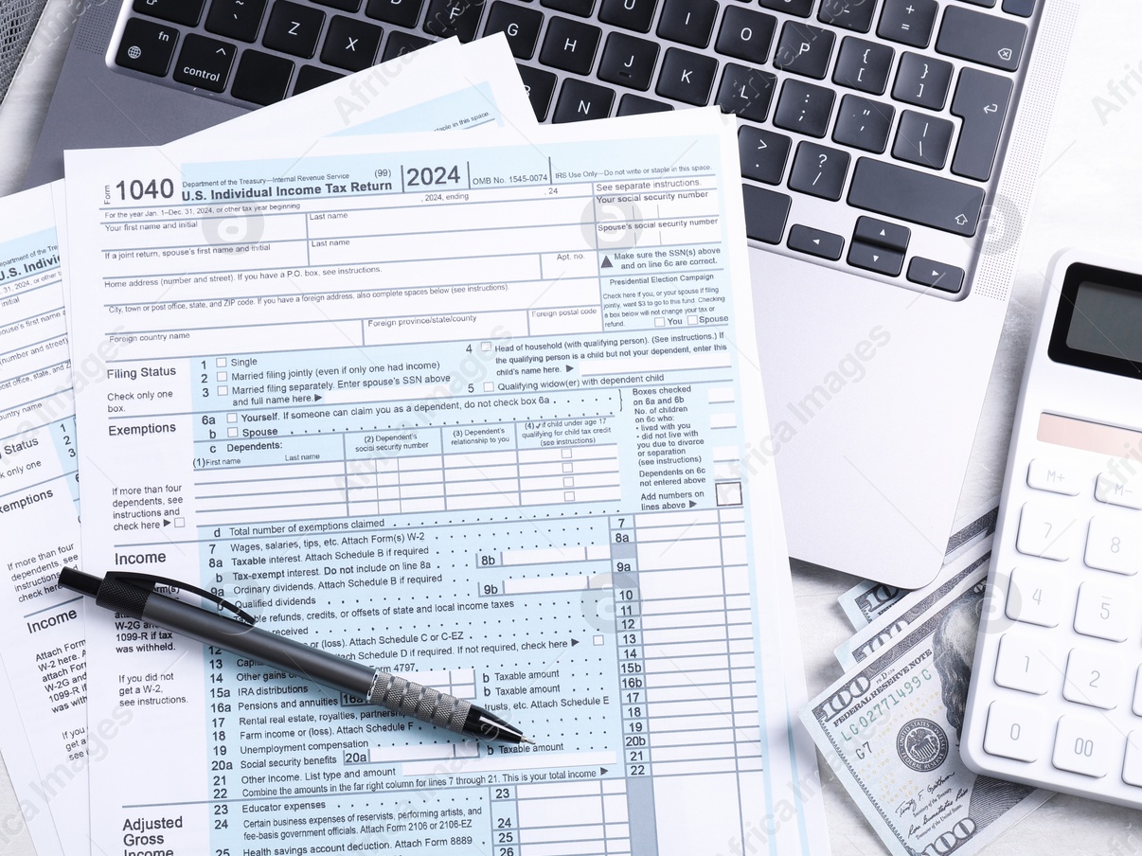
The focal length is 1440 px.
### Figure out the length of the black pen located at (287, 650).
0.152 m

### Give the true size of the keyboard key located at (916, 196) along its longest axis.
0.041 m

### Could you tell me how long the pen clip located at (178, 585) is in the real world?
0.047 m

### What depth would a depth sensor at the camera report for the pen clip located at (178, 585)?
0.445 m

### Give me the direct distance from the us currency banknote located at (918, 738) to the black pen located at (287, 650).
0.195 m

